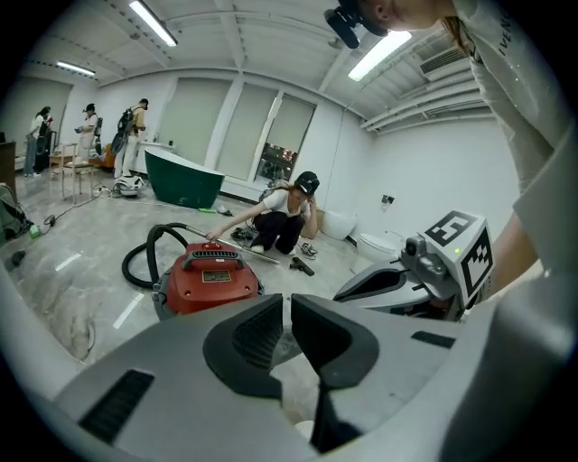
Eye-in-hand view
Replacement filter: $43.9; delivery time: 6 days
I'd like the distance from the camera to the point at (x=338, y=115). Answer in m. Reply in plain English.
Answer:
Maybe 2.41 meters.
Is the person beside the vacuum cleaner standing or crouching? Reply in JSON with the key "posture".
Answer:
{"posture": "crouching"}
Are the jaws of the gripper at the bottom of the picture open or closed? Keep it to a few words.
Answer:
Slightly open
At what distance from the camera does the green bathtub at (x=182, y=179) appear? Answer in m. Reply in plain English.
Answer:
Maybe 1.35 meters.
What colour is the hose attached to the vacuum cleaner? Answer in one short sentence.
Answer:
The hose is black.
Between the green bathtub at (x=182, y=179) and the vacuum cleaner at (x=209, y=276), what's the distance? Answer in m. Reply in plain English.
Answer:
Roughly 1.69 meters.
How far is the vacuum cleaner at (x=209, y=276) from me, looking through this camera? Answer in m. Reply in plain English.
Answer:
0.27 meters or so.
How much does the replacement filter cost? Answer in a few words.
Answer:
$43.9
